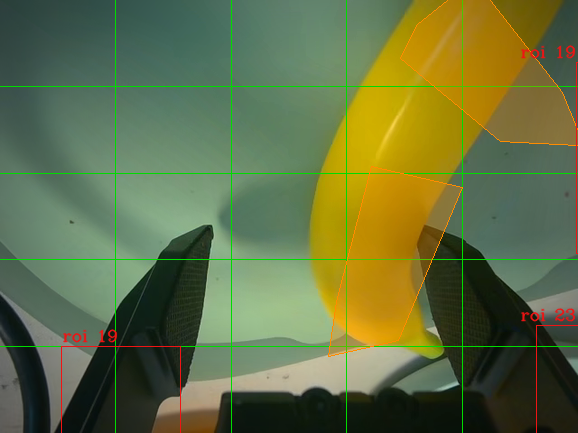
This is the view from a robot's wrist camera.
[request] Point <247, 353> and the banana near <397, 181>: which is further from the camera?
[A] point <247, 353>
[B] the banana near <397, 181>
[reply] A
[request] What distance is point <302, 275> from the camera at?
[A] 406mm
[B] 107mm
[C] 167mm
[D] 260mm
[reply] C
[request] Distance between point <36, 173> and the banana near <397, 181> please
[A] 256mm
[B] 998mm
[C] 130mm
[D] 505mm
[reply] C
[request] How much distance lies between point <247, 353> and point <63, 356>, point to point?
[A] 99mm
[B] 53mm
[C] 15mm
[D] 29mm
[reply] A
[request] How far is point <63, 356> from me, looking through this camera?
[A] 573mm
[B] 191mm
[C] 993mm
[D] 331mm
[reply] B
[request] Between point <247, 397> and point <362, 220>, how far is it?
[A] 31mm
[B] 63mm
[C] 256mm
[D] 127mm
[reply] B
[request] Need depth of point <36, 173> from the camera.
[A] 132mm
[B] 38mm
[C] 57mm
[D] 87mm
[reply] A
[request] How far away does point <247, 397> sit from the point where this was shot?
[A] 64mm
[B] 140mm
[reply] A
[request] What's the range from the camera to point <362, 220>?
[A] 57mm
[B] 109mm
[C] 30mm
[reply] B
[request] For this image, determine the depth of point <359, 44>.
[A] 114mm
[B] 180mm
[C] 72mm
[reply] A
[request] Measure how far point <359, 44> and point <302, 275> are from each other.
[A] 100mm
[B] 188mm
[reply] A
